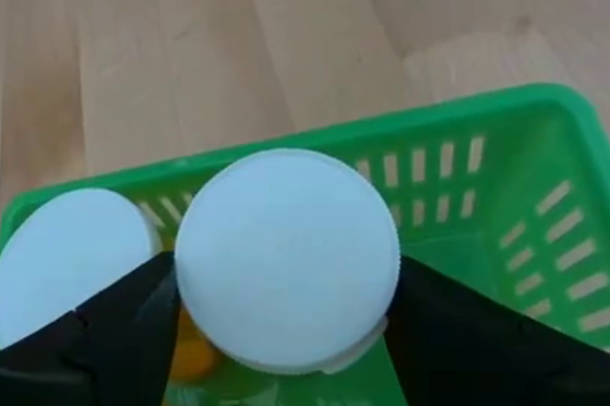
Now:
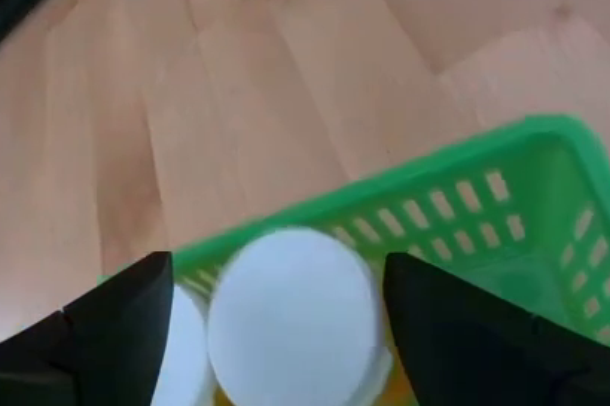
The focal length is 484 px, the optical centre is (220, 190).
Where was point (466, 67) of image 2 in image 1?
[429, 55]
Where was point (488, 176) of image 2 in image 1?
[474, 140]
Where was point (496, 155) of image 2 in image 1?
[497, 115]
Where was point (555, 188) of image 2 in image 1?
[530, 162]
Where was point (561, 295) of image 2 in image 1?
[493, 273]
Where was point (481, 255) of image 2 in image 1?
[425, 228]
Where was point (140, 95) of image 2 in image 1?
[73, 18]
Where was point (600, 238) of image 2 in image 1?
[574, 212]
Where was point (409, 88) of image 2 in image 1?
[373, 64]
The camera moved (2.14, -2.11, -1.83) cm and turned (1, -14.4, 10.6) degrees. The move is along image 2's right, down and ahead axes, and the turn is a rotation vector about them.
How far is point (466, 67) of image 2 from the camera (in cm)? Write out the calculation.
Match in image 1: (429, 55)
Lens distortion: small
Without the rotation = (429, 55) rotated by (-1, 14.4, -10.6) degrees = (558, -9)
Parallax in x = 558 - 466 = 92 px
Pixels from centre = 558 - 220 = 338 px
Depth = (focal length * move right - pixels from centre * move ahead) / parallax = (484 * 2.14 - 338 * (-1.83)) / 92 = (1035.76 - (-618.54)) / 92 = 1654.3 / 92 = 18.0 cm
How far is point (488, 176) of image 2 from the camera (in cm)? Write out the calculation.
Match in image 1: (474, 140)
Lens distortion: small
Without the rotation = (474, 140) rotated by (-1, 14.4, -10.6) degrees = (639, 73)
Parallax in x = 639 - 488 = 151 px
Pixels from centre = 639 - 220 = 419 px
Depth = (focal length * move right - pixels from centre * move ahead) / parallax = (484 * 2.14 - 419 * (-1.83)) / 151 = (1035.76 - (-766.77)) / 151 = 1802.53 / 151 = 11.9 cm
